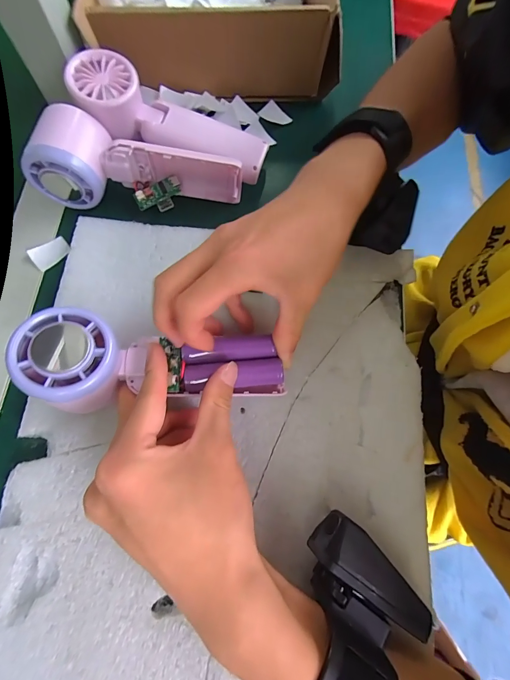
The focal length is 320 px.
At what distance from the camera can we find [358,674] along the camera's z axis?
0.138 metres

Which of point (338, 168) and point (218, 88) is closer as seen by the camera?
point (338, 168)

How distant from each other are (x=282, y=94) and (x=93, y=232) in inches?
9.21

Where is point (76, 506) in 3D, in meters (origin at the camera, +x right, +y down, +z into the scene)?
(-0.117, 0.109, 0.208)

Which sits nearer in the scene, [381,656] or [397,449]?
[381,656]

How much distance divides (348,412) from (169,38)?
33.6cm

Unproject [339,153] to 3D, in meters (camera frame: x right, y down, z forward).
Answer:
(0.054, -0.119, 0.204)

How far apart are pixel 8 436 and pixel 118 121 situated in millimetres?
260

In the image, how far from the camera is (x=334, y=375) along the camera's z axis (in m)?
0.236

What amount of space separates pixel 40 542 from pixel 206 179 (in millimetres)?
295

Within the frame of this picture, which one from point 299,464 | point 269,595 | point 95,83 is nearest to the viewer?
point 269,595

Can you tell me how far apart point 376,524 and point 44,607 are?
21.2 centimetres

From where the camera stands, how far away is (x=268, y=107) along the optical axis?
0.317 metres

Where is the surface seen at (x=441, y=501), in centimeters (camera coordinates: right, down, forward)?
(20.1, 17.4, 34.2)

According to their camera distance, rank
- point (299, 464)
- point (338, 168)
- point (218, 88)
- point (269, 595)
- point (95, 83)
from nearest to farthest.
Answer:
1. point (269, 595)
2. point (338, 168)
3. point (299, 464)
4. point (95, 83)
5. point (218, 88)

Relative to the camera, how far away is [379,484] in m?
0.220

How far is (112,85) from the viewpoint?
253mm

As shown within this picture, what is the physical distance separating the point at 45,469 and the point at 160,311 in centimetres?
13.3

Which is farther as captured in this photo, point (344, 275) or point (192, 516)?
point (344, 275)

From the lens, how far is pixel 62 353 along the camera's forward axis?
0.591 ft

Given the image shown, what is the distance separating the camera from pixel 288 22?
0.859 ft

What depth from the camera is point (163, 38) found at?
26.5 centimetres

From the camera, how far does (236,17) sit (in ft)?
0.838
